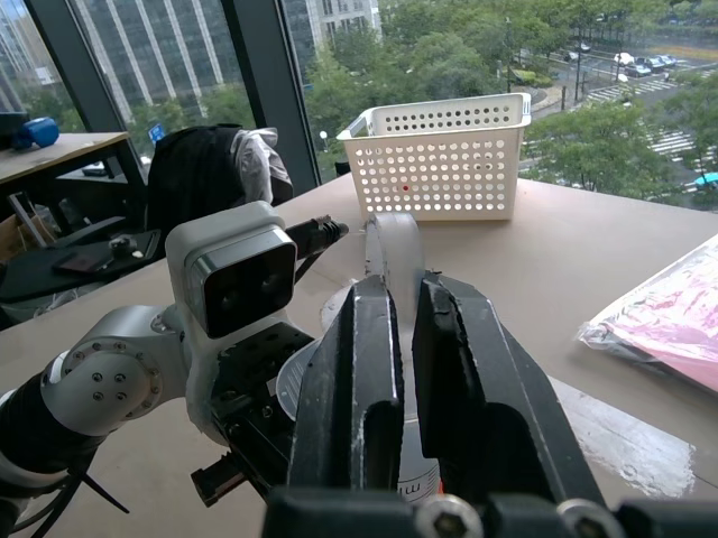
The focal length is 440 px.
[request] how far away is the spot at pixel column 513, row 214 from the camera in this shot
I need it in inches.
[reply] ~23.6 in
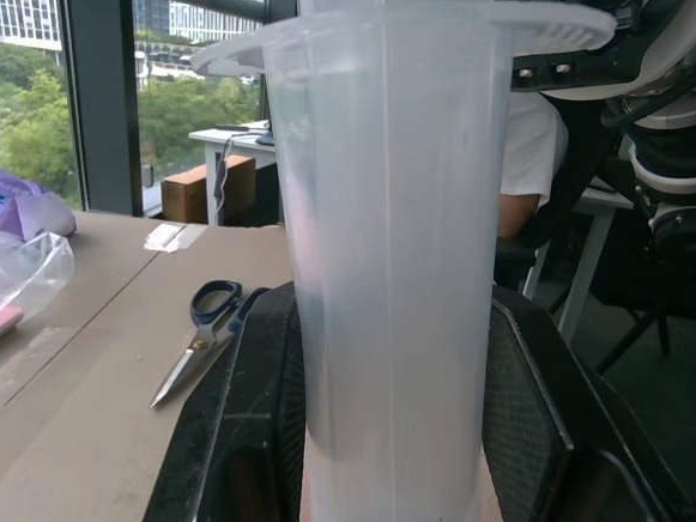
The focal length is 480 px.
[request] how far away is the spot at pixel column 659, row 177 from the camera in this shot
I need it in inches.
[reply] ~10.0 in
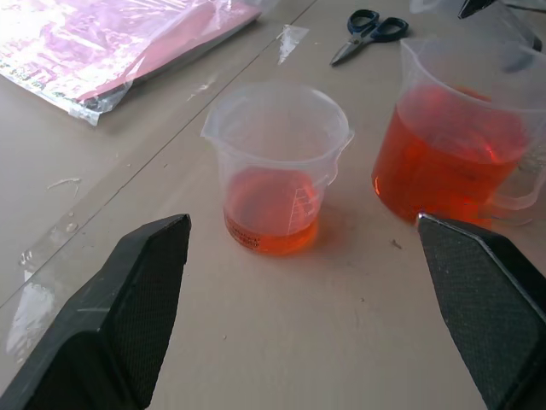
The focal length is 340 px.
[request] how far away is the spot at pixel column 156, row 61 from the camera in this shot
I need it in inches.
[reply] ~12.8 in
